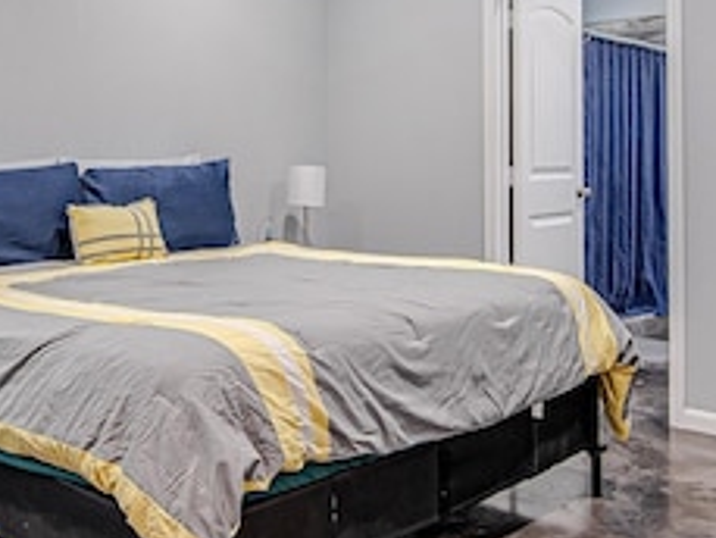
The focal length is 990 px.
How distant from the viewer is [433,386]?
281 centimetres

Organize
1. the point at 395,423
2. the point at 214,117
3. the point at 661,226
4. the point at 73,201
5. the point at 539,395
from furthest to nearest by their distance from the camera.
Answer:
the point at 661,226, the point at 214,117, the point at 73,201, the point at 539,395, the point at 395,423

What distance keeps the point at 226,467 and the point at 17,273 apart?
171cm

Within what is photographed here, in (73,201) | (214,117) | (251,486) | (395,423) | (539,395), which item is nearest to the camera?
(251,486)

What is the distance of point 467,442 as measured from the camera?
3039 mm

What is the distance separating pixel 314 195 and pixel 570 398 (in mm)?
2008

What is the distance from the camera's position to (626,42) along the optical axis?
7.02 m

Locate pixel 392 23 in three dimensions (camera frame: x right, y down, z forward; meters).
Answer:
(0.18, -1.35, 5.35)

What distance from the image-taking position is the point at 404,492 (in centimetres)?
280

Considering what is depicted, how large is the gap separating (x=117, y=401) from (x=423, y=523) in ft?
3.48

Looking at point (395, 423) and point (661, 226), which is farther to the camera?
point (661, 226)

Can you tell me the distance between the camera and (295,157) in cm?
550

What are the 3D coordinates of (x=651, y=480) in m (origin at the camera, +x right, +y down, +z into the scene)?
(1.04, 0.74, 3.89)

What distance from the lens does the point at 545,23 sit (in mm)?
5221

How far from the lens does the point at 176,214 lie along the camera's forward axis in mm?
4310

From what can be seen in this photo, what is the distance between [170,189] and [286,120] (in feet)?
4.15

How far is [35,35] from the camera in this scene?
4096mm

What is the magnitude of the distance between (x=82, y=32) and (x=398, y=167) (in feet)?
6.26

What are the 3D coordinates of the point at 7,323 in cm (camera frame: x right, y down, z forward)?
(-96, 15, 263)

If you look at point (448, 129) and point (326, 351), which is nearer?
point (326, 351)

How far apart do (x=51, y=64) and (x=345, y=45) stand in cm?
193

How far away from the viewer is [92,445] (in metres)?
2.20
